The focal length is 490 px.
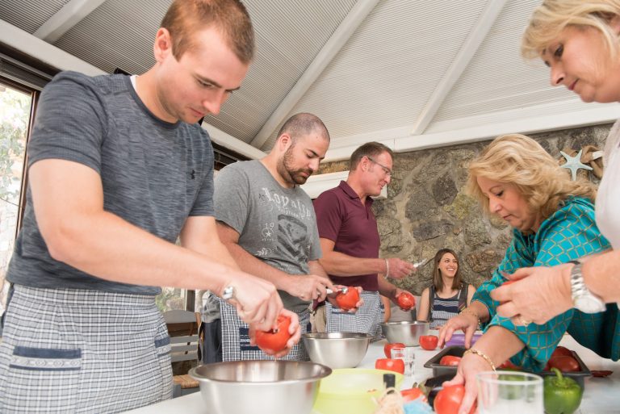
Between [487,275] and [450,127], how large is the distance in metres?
1.58

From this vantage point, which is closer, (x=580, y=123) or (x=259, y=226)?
(x=259, y=226)

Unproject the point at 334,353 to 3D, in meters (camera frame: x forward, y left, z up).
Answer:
(1.54, -0.08, -0.47)

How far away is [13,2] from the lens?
301 cm

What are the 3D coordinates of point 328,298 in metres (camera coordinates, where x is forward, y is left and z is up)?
(2.13, -0.08, -0.40)

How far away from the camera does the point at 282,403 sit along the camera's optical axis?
2.95ft

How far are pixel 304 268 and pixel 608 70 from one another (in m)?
1.38

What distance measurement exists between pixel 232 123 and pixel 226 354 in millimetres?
3662

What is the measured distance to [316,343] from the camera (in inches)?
61.4

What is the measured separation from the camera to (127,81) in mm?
1235

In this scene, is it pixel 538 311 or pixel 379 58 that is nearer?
pixel 538 311

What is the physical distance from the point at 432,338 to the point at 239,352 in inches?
33.6

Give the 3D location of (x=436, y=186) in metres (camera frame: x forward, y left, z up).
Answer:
(5.24, -1.36, 0.23)

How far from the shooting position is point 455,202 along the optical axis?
5.09 metres

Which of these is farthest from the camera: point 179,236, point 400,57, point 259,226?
point 400,57

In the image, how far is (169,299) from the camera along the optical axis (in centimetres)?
469

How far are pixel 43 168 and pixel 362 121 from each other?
471cm

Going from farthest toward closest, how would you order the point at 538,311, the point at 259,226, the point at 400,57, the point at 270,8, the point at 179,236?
the point at 400,57 > the point at 270,8 > the point at 259,226 > the point at 179,236 > the point at 538,311

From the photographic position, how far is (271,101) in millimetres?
5078

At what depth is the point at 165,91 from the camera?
3.96 ft

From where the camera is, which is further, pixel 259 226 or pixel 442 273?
pixel 442 273

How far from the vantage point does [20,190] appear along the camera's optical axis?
3285 mm

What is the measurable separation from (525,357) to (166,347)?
94 centimetres
